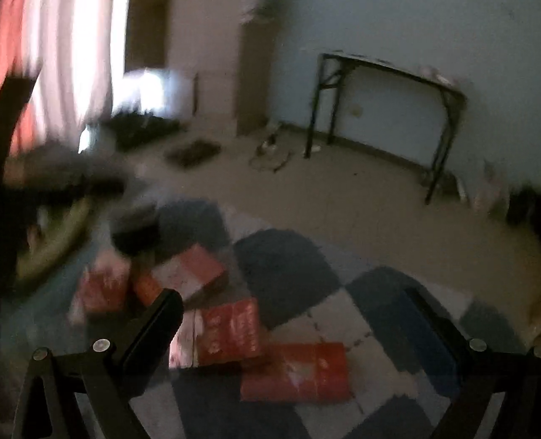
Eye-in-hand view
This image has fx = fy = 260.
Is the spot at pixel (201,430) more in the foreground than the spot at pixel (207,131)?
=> Yes
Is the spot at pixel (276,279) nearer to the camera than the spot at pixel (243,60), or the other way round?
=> The spot at pixel (276,279)
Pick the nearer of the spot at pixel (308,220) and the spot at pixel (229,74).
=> The spot at pixel (308,220)
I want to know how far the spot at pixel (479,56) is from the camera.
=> Approximately 1.10m
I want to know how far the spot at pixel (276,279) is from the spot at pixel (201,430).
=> Approximately 0.22m
